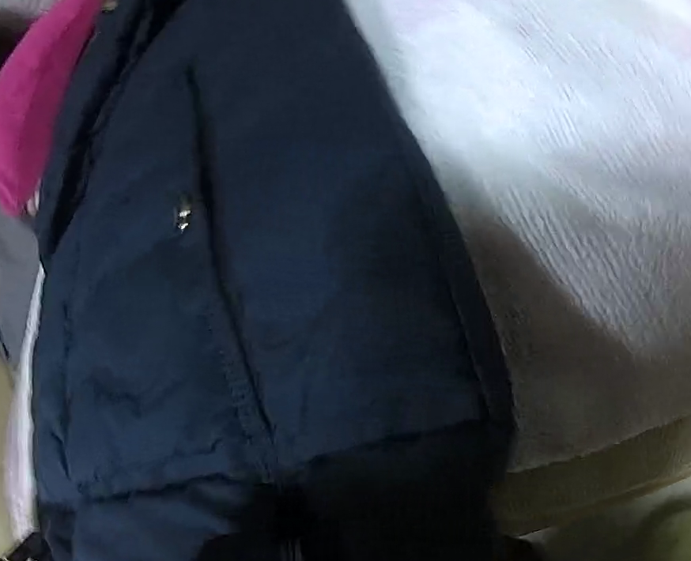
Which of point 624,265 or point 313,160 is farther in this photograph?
point 313,160

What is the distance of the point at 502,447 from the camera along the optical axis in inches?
3.51

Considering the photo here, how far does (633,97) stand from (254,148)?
0.116 m

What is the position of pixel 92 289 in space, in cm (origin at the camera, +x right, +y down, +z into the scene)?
(-13.3, 0.0, 23.5)

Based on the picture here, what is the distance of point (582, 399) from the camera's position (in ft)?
0.303

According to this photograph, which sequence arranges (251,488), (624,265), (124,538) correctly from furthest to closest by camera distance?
(124,538), (251,488), (624,265)

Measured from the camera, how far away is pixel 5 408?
0.776 metres

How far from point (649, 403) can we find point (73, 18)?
857mm

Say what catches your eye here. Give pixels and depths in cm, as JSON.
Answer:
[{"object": "blanket", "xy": [672, 88], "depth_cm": 7.9}, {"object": "jacket", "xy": [261, 286], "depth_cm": 13.8}, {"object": "magenta pillow", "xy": [39, 103], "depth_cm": 63.5}]

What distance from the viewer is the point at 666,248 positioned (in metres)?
0.083

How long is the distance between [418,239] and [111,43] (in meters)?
0.327

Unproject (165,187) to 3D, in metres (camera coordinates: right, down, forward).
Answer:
(-0.075, -0.041, 0.194)

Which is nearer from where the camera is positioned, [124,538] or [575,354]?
[575,354]

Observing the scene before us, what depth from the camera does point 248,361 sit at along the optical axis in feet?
0.437

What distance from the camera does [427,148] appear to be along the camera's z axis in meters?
0.118

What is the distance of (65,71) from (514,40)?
2.588 feet

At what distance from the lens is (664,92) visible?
0.265 feet

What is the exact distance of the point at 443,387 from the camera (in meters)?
0.096
